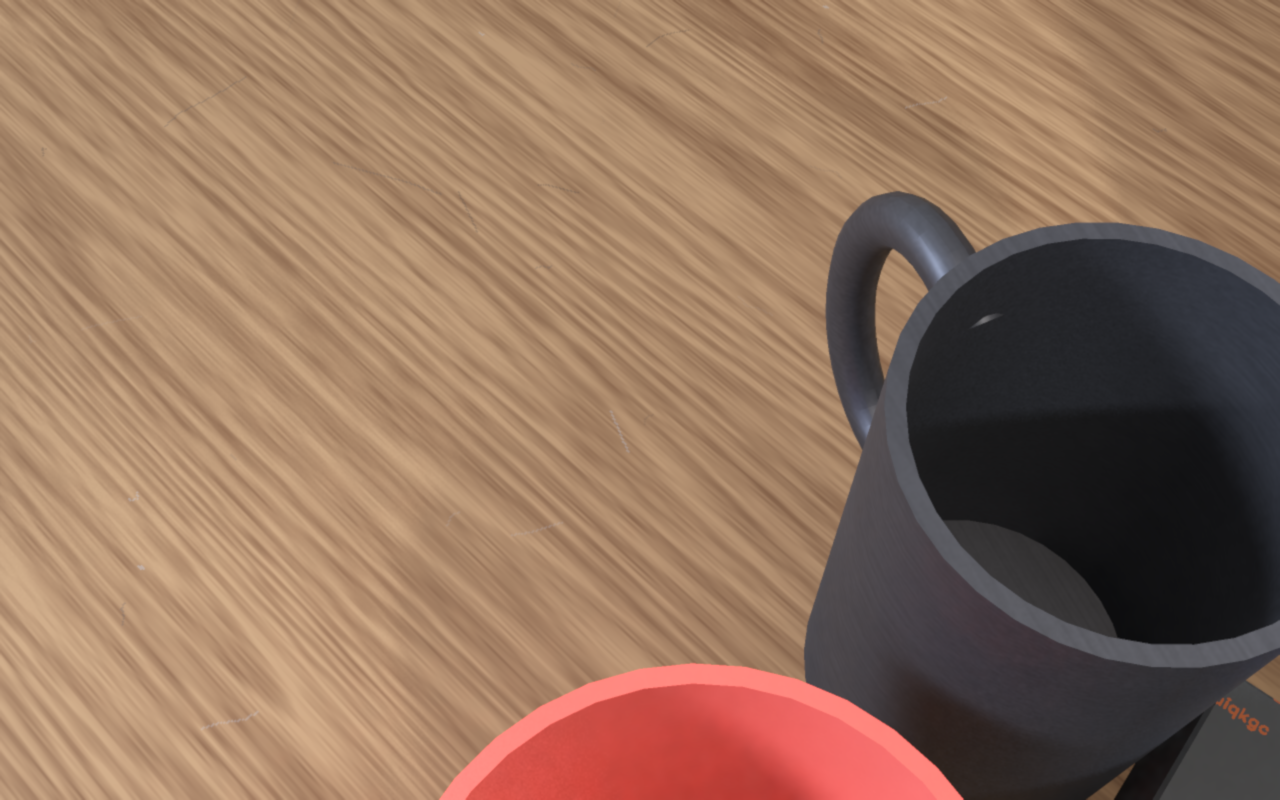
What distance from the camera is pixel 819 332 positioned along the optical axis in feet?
1.071

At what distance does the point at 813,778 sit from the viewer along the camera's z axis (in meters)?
0.216

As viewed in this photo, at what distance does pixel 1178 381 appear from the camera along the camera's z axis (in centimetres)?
22.7

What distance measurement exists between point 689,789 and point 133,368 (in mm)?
173

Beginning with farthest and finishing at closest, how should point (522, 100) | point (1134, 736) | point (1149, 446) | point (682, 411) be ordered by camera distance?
1. point (522, 100)
2. point (682, 411)
3. point (1149, 446)
4. point (1134, 736)

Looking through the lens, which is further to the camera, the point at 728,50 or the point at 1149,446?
the point at 728,50

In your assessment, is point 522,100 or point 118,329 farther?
point 522,100

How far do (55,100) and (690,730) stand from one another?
25.6 centimetres

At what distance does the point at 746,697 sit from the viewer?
0.202m

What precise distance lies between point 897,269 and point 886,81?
60 mm

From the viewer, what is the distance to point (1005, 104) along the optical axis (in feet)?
1.178

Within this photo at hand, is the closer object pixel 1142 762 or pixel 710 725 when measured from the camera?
pixel 710 725

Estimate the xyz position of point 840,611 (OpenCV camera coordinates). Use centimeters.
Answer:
(3.5, 3.7, 23.9)

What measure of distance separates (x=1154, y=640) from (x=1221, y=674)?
0.092 m

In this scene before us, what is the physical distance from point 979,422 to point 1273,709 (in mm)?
72

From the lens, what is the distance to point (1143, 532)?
0.860ft

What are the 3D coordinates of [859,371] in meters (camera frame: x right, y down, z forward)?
(0.045, -0.006, 0.278)

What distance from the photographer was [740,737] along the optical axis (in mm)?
213

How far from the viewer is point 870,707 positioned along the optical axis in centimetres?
24.2

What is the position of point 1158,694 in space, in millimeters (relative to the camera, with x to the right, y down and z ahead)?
(70, 40, 184)

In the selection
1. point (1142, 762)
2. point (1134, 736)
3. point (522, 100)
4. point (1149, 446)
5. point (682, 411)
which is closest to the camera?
point (1134, 736)

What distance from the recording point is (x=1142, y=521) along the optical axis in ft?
0.855

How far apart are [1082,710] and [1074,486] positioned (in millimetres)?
85
